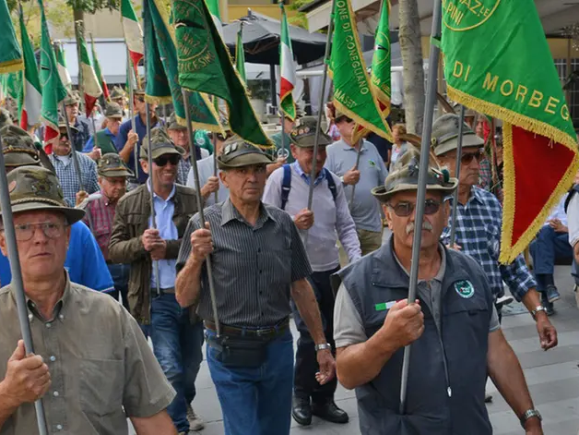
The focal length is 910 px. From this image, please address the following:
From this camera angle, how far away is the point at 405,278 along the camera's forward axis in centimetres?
378

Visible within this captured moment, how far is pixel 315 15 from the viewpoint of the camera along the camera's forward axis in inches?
769

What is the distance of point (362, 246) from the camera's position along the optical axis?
930cm

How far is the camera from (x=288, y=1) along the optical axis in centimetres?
4331

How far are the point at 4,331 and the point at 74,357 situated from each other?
0.90 feet

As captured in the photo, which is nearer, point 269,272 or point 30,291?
point 30,291

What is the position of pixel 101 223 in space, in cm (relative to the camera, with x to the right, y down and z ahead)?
(-164, 5, 791)

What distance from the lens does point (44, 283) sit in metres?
3.41

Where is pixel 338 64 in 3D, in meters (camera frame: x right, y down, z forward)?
(0.40, -1.25, 7.41)

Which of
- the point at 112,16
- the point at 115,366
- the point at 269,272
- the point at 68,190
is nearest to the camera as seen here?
the point at 115,366

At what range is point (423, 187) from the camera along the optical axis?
3.50 m

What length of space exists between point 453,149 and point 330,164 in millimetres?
3741

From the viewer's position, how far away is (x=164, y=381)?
357 cm

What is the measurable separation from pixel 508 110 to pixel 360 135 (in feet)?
17.9

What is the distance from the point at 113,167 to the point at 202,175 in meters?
1.47

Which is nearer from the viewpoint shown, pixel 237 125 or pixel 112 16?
pixel 237 125

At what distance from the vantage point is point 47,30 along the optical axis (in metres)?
9.38

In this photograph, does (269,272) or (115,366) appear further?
(269,272)

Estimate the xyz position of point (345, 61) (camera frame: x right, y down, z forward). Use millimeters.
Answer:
(456, -1274, 7419)

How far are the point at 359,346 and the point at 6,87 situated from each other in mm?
9681

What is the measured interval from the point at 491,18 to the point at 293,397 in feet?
14.1

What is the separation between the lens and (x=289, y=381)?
5.57 m

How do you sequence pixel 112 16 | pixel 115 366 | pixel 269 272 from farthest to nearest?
pixel 112 16
pixel 269 272
pixel 115 366
